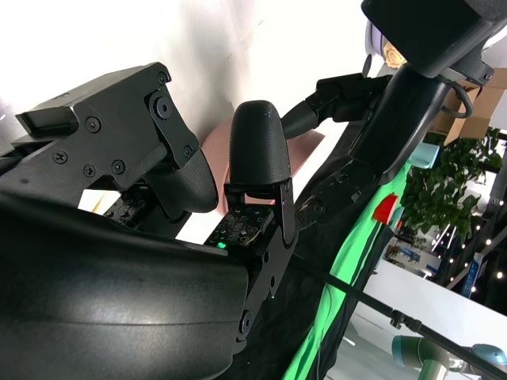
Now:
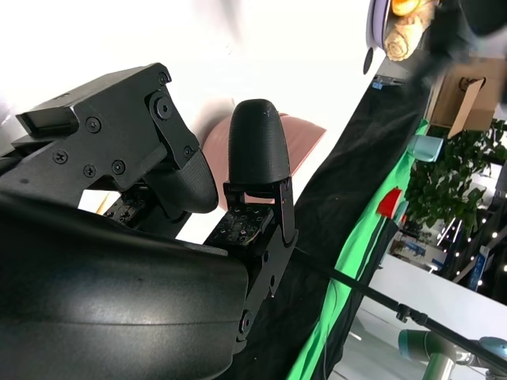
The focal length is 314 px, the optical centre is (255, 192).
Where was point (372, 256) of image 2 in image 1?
[367, 262]
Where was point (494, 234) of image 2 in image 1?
[488, 241]
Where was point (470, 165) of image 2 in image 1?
[465, 172]
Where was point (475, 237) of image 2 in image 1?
[469, 243]
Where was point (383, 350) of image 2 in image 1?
[377, 356]
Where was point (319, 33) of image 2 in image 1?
[319, 39]
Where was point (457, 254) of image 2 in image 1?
[451, 260]
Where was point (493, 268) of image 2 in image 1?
[487, 275]
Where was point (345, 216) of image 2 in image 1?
[341, 221]
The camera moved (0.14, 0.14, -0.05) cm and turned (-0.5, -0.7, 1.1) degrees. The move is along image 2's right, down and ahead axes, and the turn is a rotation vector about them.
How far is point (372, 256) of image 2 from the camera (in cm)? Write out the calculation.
Match in image 1: (367, 262)
Lens distortion: small
With the camera's turn undone = (367, 262) rotated by (0.5, 0.7, -1.1) degrees = (372, 257)
Shift in y = 257 - 256 = 1 px, too small to triangulate
Estimated depth ~ 107.6 cm
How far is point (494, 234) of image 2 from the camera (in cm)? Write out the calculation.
Match in image 1: (488, 241)
Lens distortion: small
With the camera's turn undone = (488, 241) rotated by (0.5, 0.7, -1.1) degrees = (495, 234)
Shift in x = 495 - 494 = 1 px, too small to triangulate
Estimated depth ~ 388.0 cm
